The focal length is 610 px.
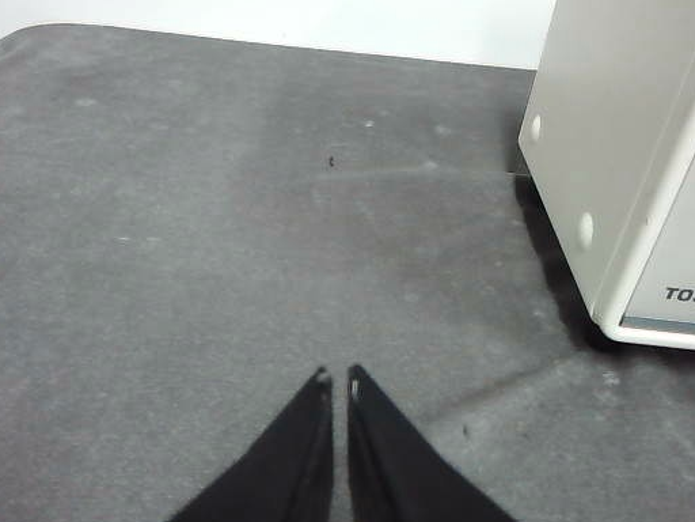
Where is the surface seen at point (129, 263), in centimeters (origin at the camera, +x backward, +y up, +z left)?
(-33.5, -0.1, 11.8)

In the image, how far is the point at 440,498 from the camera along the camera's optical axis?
7.6cm

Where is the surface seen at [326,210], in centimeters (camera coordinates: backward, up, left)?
(-40.0, 3.3, 1.4)

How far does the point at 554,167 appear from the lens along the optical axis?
357 millimetres

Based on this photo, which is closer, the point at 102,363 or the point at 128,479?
the point at 128,479

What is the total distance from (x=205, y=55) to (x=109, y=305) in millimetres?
397

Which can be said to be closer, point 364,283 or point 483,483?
point 483,483

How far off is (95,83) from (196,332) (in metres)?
0.342

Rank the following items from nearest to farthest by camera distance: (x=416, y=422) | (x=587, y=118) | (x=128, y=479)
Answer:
1. (x=128, y=479)
2. (x=416, y=422)
3. (x=587, y=118)

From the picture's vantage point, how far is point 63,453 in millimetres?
237

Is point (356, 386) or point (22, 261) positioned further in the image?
point (22, 261)

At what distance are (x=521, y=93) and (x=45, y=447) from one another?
1.748ft

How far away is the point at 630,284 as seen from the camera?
0.263m

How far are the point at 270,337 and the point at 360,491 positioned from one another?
20.4 cm

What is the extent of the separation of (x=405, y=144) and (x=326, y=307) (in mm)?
217

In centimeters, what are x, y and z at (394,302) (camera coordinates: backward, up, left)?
(-32.9, -2.2, -2.5)

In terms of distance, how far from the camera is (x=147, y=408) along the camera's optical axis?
0.257 metres

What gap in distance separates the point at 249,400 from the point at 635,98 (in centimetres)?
20.8

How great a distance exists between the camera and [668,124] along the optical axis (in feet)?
0.760

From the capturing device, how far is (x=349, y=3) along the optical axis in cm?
64.8

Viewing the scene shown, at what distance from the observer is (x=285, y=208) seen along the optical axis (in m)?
0.397

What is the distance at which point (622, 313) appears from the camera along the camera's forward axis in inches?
10.72

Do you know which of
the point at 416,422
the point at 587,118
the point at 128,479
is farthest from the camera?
the point at 587,118
